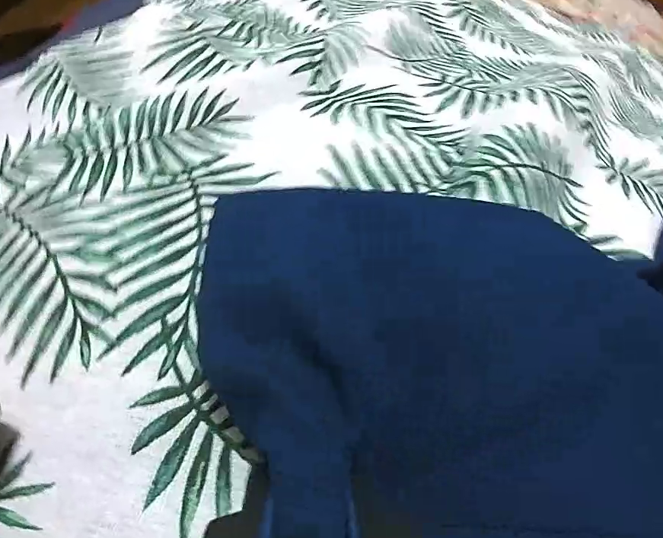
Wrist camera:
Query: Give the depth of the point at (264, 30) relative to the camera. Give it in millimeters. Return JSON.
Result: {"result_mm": 321}
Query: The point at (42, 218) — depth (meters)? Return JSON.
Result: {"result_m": 0.183}
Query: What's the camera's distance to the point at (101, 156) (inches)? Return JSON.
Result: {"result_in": 8.3}
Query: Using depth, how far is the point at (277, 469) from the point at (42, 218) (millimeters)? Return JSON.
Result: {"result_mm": 158}
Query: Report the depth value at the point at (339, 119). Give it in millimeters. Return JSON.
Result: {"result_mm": 231}
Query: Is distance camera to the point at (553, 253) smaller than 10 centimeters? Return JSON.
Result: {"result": false}
